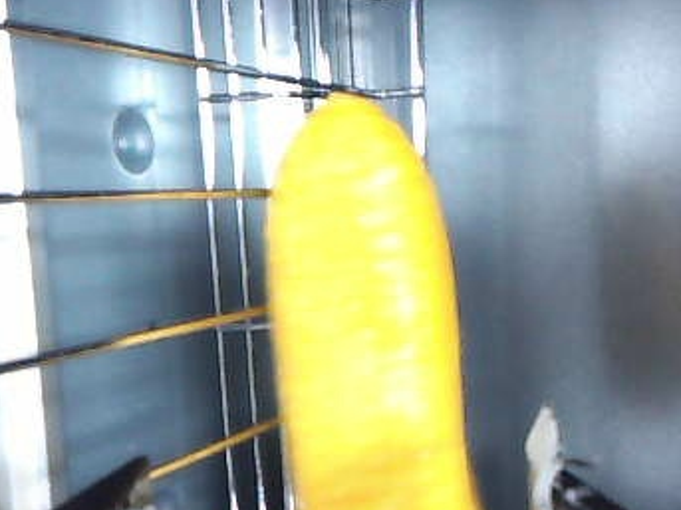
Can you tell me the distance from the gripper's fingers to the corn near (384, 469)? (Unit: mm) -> Looks like 8 mm.
